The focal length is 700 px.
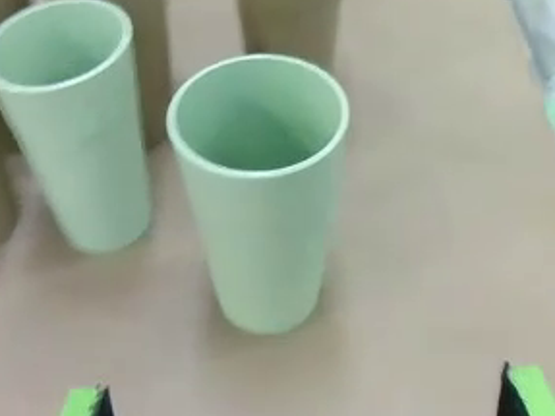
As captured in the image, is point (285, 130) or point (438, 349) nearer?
point (285, 130)

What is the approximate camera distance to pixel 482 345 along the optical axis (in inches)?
16.89

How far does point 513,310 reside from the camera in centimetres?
44.5

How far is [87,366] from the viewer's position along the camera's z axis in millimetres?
424

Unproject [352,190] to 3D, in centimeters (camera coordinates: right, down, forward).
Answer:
(5.6, -1.3, 51.6)

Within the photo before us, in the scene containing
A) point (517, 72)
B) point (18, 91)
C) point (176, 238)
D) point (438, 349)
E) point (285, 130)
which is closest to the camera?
point (18, 91)

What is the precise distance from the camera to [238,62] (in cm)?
36.2

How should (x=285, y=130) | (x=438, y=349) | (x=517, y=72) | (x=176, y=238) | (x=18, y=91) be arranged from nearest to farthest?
1. (x=18, y=91)
2. (x=285, y=130)
3. (x=438, y=349)
4. (x=176, y=238)
5. (x=517, y=72)

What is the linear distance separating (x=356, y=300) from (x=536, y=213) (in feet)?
0.513

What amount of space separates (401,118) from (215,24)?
213 mm

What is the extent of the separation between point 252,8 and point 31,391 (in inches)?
11.75

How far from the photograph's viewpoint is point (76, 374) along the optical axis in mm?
421

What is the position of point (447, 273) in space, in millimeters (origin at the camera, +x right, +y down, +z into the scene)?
(116, 45, 465)

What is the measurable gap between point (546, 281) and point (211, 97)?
26.2cm

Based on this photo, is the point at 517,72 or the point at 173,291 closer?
the point at 173,291

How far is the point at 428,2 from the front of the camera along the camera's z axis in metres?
0.673

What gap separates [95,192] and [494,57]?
1.270 feet

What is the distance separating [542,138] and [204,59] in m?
0.303

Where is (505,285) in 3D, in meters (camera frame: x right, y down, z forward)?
(0.155, 0.053, 0.457)

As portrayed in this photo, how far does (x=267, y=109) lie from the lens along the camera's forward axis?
1.251 ft

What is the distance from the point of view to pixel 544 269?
46.4 centimetres

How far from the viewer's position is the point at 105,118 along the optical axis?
0.389m

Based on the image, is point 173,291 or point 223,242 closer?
point 223,242
